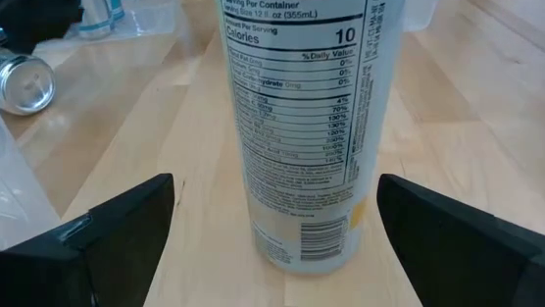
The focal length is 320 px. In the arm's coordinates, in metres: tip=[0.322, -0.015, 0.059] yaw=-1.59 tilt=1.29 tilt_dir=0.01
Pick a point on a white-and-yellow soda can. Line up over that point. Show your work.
White-and-yellow soda can: at (303, 122)
Spot straight below the gripper: (274, 293)
Offset right in the picture ≈ 0.013 m
Offset up in the picture ≈ 0.004 m
Picture right, in the arm's axes = (cos(yaw), sin(yaw)) = (cos(-1.59), sin(-1.59)) = (-0.019, -1.000)
Picture up, in the arm's axes = (-sin(yaw), cos(yaw)) = (1.000, -0.019)
Move = offset right × picture right + offset up × picture up = 0.013 × (-0.019, -1.000) + 0.004 × (1.000, -0.019) = (0.004, -0.013) m
New position = tip + move = (0.322, -0.015) + (0.004, -0.013) = (0.326, -0.028) m
Distance to move = √(0.004² + (-0.013)²) = 0.014 m
Lined up already (within 0.02 m)? 0.014 < 0.02, so yes
